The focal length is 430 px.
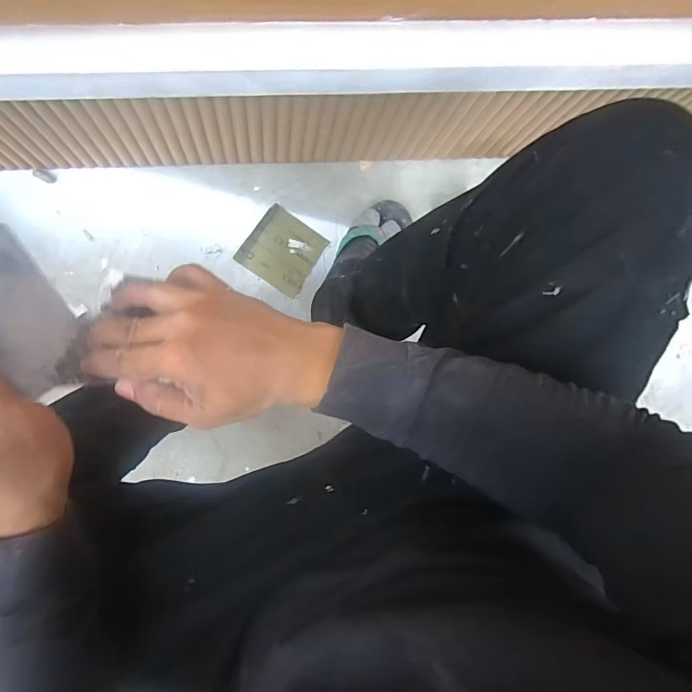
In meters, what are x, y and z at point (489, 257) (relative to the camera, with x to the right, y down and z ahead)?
(0.118, -0.075, 0.382)

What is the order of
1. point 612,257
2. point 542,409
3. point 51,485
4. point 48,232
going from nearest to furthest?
point 51,485
point 542,409
point 612,257
point 48,232

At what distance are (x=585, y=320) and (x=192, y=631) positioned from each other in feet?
1.270

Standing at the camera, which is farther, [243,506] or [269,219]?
[269,219]

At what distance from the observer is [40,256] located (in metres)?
0.621

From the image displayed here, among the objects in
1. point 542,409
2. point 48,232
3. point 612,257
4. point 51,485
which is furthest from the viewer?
point 48,232

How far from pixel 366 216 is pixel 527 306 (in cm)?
40.3

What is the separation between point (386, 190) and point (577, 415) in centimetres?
52.8

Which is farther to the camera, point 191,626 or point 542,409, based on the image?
point 191,626

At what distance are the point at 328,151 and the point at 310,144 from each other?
4.6 cm

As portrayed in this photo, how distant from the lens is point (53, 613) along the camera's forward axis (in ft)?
0.846

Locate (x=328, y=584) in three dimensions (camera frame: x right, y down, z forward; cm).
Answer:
(-1.4, 16.6, 30.2)

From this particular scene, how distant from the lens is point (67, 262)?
2.077 ft

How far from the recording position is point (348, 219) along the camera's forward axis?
2.334 feet

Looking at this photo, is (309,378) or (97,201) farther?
(97,201)

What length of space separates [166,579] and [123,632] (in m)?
0.043

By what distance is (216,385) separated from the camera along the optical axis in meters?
0.262

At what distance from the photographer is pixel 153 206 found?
64.4 cm

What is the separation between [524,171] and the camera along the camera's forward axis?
0.368m

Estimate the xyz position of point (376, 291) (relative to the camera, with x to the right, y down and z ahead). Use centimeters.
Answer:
(3.6, -7.0, 56.1)

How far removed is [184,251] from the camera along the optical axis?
66.9 cm

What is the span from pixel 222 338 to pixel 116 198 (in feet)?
1.689

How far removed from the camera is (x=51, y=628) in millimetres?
256
